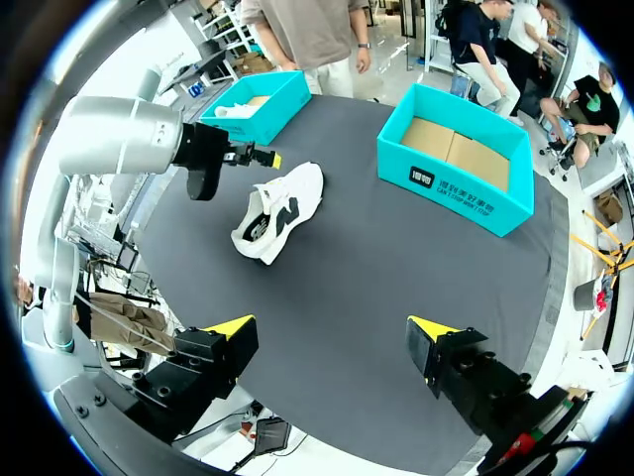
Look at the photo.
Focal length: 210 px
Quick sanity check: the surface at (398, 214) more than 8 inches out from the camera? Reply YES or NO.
YES
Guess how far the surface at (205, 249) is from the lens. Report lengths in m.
0.562 meters
